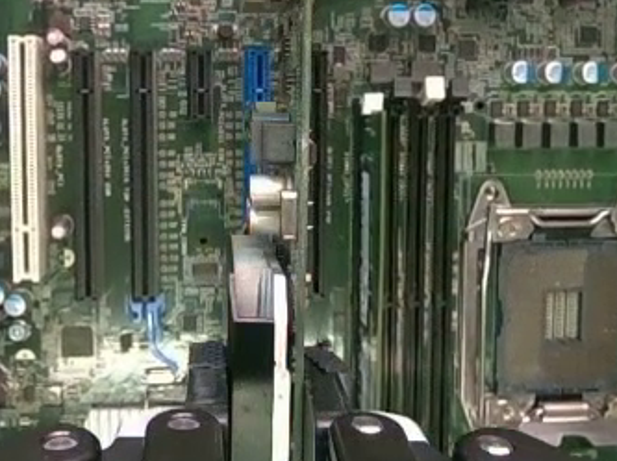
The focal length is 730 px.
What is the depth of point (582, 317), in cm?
27.3
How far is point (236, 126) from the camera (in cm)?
26.7
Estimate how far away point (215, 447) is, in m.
0.100
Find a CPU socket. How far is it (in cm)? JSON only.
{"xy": [566, 343], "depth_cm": 27.4}
